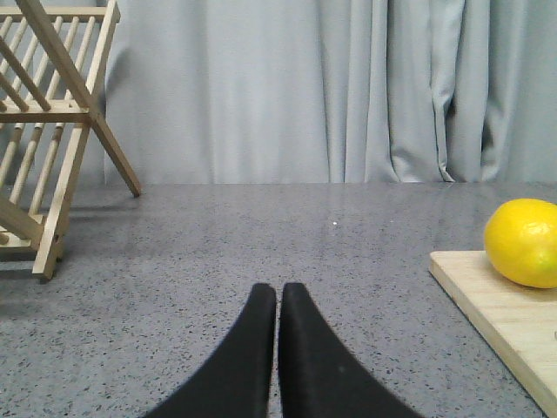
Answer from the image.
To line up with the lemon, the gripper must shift right.
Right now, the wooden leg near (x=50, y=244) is 34.2 cm from the gripper tips.
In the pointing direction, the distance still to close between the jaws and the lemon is 18.5 cm.
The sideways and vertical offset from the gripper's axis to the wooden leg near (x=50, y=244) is 20.1 cm to the left and 10.9 cm down.
